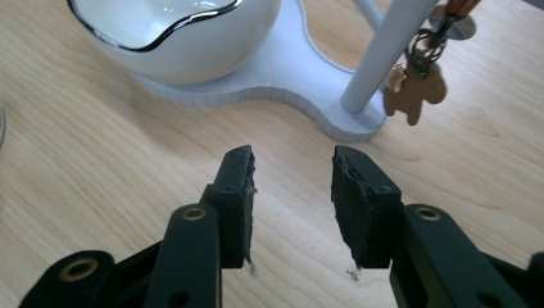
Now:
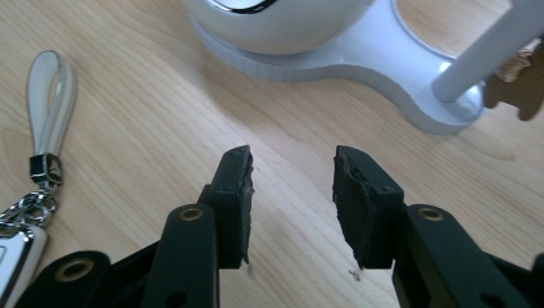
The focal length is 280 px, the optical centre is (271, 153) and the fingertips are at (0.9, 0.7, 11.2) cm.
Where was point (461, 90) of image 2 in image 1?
[362, 101]
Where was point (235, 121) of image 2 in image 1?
[161, 146]
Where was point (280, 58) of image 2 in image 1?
[200, 85]
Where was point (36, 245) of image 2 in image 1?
out of view
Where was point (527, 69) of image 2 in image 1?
[405, 81]
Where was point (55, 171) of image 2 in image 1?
out of view
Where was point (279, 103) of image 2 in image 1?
[203, 126]
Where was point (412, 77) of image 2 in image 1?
[322, 93]
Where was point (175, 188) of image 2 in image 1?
[102, 214]
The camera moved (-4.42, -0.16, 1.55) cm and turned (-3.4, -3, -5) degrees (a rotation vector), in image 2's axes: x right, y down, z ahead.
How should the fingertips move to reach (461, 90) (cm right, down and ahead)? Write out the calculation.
Match in image 1: (362, 101)
Lens distortion: small
Corrected for the turn = (362, 101) rotated by (3.4, 3, 5) degrees = (385, 92)
Shift in x = 385 - 461 = -76 px
Pixels from centre = 385 - 271 = 114 px
Depth = (focal length * move right - pixels from centre * move ahead) / shift = (280 * (-4.42) - 114 * 1.55) / (-76) = (-1237.6 - 176.7) / (-76) = -1414.3 / (-76) = 18.6 cm
Right of the camera = (x - centre x) * depth / focal length = (461 - 271) * 18.6 / 280 = 12.6 cm
Down from the camera = (y - centre y) * depth / focal length = (90 - 153) * 18.6 / 280 = -4.2 cm
Offset = (right, down, depth) - fingertips = (12.6, -4.2, 18.6) - (0.9, 0.7, 11.2) = (11.7, -4.9, 7.4) cm
Between the fingers? no
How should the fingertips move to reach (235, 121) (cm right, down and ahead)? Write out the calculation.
Match in image 1: (161, 146)
Lens distortion: small
Corrected for the turn = (161, 146) rotated by (3.4, 3, 5) degrees = (179, 121)
Shift in x = 179 - 235 = -56 px
Pixels from centre = 179 - 271 = -92 px
Depth = (focal length * move right - pixels from centre * move ahead) / shift = (280 * (-4.42) - (-92) * 1.55) / (-56) = (-1237.6 - (-142.6)) / (-56) = -1095 / (-56) = 19.6 cm
Right of the camera = (x - centre x) * depth / focal length = (235 - 271) * 19.6 / 280 = -2.5 cm
Down from the camera = (y - centre y) * depth / focal length = (121 - 153) * 19.6 / 280 = -2.2 cm
Offset = (right, down, depth) - fingertips = (-2.5, -2.2, 19.6) - (0.9, 0.7, 11.2) = (-3.4, -2.9, 8.4) cm
Between the fingers? no
